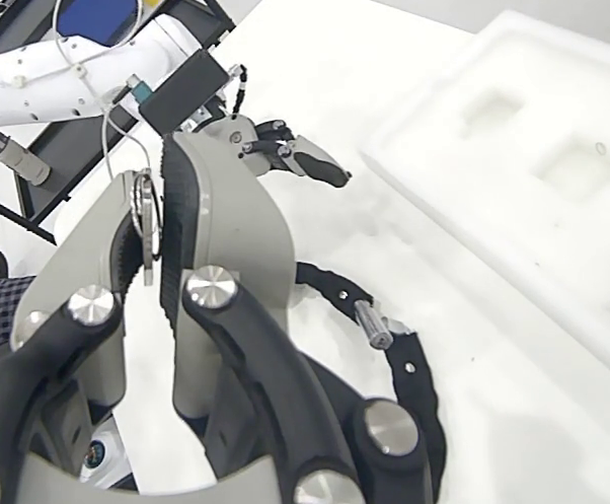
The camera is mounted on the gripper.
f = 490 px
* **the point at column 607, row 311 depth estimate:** 39.2 cm
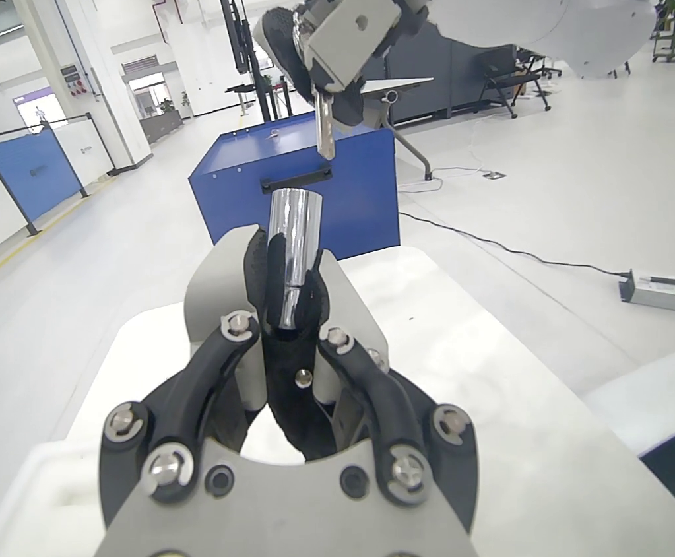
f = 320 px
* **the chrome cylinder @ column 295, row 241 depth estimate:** 11.4 cm
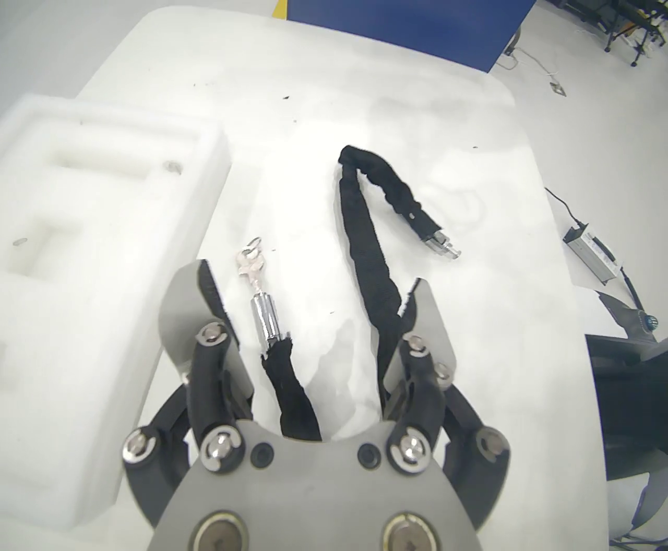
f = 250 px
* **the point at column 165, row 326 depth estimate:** 8.6 cm
